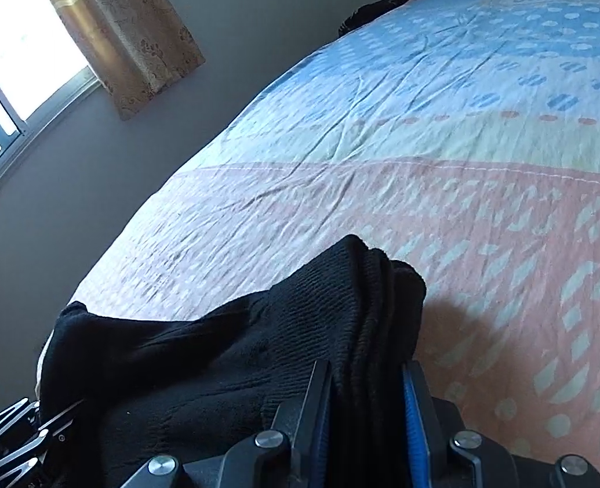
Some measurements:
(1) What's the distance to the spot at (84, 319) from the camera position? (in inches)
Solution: roughly 8.4in
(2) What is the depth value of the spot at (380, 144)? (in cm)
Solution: roughly 29.9cm
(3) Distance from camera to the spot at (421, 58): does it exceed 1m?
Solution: no
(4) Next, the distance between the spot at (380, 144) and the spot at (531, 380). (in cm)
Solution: roughly 23.5cm
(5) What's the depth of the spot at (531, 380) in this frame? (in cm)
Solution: roughly 11.5cm
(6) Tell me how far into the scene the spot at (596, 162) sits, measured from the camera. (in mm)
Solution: roughly 165mm
